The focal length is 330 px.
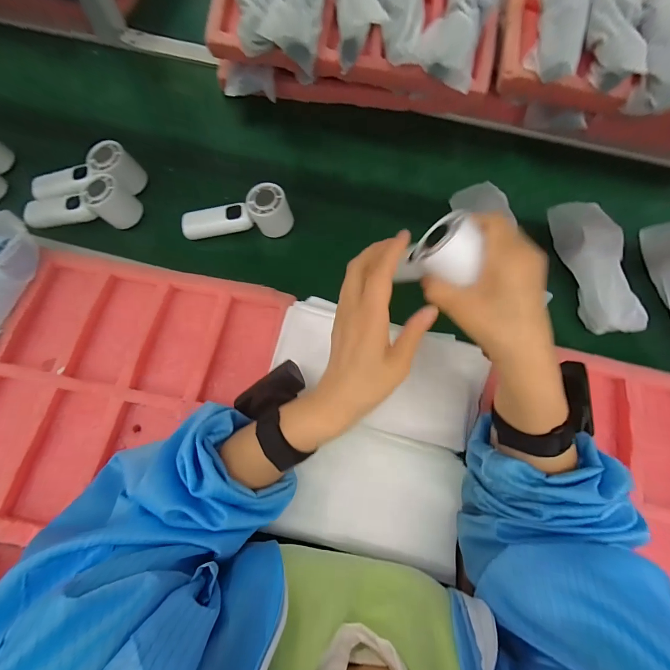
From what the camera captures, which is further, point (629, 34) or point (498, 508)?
point (629, 34)

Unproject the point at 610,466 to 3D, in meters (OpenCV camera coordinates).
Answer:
(0.239, 0.114, 0.286)

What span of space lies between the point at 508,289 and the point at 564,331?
0.371 m

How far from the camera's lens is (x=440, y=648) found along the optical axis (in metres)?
0.224

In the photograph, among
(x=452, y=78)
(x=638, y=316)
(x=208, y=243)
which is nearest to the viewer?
(x=638, y=316)

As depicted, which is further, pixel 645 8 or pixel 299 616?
pixel 645 8

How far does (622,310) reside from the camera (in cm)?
42.2

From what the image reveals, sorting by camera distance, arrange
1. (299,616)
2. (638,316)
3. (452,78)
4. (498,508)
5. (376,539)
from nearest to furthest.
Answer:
1. (299,616)
2. (498,508)
3. (376,539)
4. (638,316)
5. (452,78)

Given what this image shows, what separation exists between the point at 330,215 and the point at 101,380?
1.527 feet

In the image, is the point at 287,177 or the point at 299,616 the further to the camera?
the point at 287,177

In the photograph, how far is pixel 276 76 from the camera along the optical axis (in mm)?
538

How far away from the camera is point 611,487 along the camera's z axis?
10.73 inches

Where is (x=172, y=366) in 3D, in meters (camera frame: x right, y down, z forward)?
(-0.202, 0.040, 0.408)

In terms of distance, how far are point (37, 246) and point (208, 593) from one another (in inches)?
18.30

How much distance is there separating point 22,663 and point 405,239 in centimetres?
32.7

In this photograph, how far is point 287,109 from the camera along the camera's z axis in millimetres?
590

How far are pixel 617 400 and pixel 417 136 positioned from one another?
1.745 ft

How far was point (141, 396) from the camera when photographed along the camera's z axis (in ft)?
1.309

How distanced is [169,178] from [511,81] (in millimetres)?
554

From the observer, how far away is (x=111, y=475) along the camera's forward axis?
1.010 ft

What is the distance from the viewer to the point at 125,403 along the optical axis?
1.287 feet

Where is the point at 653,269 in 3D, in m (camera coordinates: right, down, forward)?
(0.463, -0.096, 0.479)

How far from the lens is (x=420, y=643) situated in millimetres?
226
